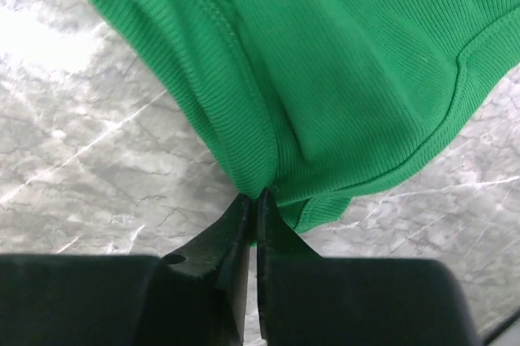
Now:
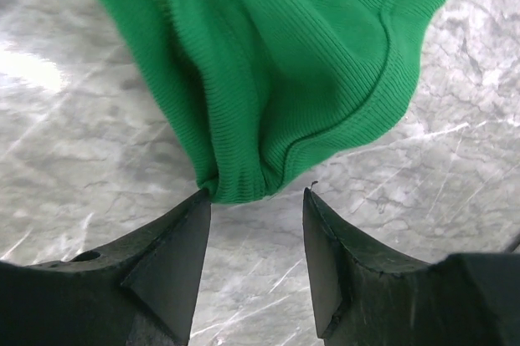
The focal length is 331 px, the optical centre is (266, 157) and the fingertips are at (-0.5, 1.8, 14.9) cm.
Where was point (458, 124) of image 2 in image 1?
[510, 176]
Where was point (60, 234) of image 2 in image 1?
[108, 243]
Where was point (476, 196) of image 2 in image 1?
[511, 247]
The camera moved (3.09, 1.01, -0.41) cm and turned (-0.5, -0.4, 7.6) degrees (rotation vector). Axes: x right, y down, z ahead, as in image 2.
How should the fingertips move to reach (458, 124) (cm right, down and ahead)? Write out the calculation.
In image 1: (510, 176)
Lens distortion: small
Corrected for the turn = (510, 176) rotated by (0.5, 0.4, -7.6) degrees = (514, 140)
Shift in x = 514 − 458 = 56 px
Pixels from centre = 514 − 266 = 248 px
Depth = (focal length × move right − pixels from centre × move ahead) ÷ shift = (331 × 3.09 − 248 × (-0.41)) ÷ 56 = (1022.79 − (-101.68)) ÷ 56 = 1124.47 ÷ 56 = 20.1 cm
Right of the camera = (x − centre x) × depth ÷ focal length = (458 − 266) × 20.1 ÷ 331 = 11.7 cm
Down from the camera = (y − centre y) × depth ÷ focal length = (124 − 157) × 20.1 ÷ 331 = -2.0 cm
Offset = (right, down, depth) − fingertips = (11.7, -2.0, 20.1) − (-0.5, 1.8, 14.9) = (12.2, -3.8, 5.2) cm
If I closed now, would that point be between the fingertips? no
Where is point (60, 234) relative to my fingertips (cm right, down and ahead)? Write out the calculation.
In image 1: (108, 243)
Lens distortion: small
Corrected for the turn = (108, 243) rotated by (0.5, 0.4, -7.6) degrees = (124, 260)
Shift in x = 124 − 60 = 64 px
Pixels from centre = 124 − 266 = -142 px
Depth = (focal length × move right − pixels from centre × move ahead) ÷ shift = (331 × 3.09 − (-142) × (-0.41)) ÷ 64 = (1022.79 − 58.22) ÷ 64 = 964.57 ÷ 64 = 15.1 cm
Right of the camera ≈ -9.6 cm
Down from the camera ≈ 3.5 cm
Offset = (right, down, depth) − fingertips = (-9.6, 3.5, 15.1) − (-0.5, 1.8, 14.9) = (-9.1, 1.7, 0.2) cm
If I closed now, would that point be between the fingertips? no
